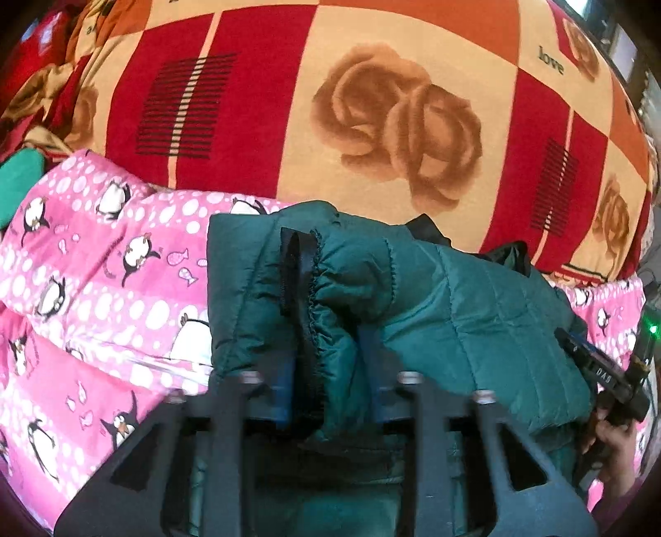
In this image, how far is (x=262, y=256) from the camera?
0.151 metres

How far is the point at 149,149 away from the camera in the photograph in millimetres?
235

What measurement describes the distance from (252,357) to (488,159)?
321 mm

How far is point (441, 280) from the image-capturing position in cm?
15.0

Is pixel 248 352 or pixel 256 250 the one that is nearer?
pixel 248 352

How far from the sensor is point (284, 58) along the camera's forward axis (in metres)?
0.208

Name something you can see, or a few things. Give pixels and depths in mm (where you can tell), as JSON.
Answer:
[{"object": "dark green quilted puffer jacket", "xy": [475, 314], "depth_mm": 143}, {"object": "pink penguin-print blanket", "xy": [103, 297]}]

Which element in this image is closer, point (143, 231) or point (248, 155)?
point (143, 231)

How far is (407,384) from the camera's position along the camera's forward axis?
0.071 meters

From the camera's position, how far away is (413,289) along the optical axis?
14.1 centimetres

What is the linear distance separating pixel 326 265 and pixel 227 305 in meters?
0.058

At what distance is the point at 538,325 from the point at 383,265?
0.144 m

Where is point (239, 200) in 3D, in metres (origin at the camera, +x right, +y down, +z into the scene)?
(-0.091, -0.074, 0.247)

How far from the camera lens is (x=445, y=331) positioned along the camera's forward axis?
0.448 feet

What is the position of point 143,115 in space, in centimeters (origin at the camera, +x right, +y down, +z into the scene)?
(-23.6, -19.9, 21.7)

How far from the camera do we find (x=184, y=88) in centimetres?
21.5

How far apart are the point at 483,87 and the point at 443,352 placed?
30.2 cm

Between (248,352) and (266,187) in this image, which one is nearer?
(248,352)
